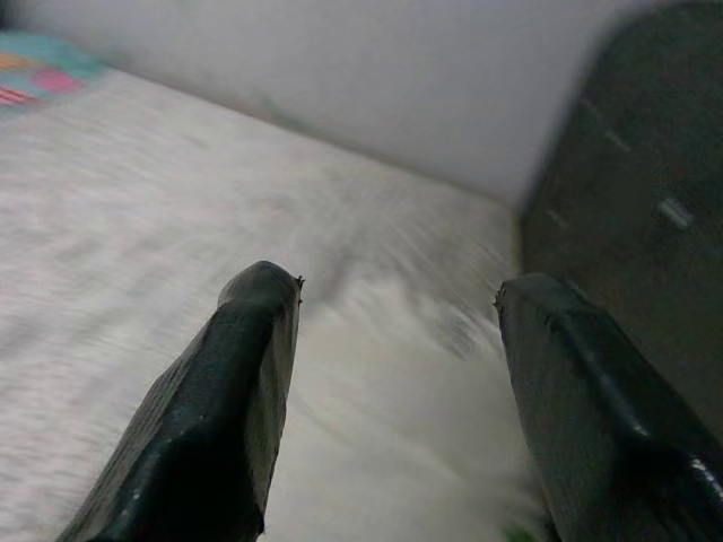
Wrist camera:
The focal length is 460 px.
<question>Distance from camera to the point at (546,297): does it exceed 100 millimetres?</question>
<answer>No.</answer>
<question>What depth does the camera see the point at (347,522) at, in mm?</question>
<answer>329</answer>
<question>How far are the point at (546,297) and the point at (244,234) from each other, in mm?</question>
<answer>832</answer>
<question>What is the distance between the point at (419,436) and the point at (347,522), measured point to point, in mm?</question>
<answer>102</answer>
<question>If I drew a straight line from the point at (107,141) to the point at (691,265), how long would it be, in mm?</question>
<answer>1113</answer>
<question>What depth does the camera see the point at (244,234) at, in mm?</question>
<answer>874</answer>
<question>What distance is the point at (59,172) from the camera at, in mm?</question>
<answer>904</answer>
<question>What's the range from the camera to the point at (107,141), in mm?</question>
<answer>1047</answer>
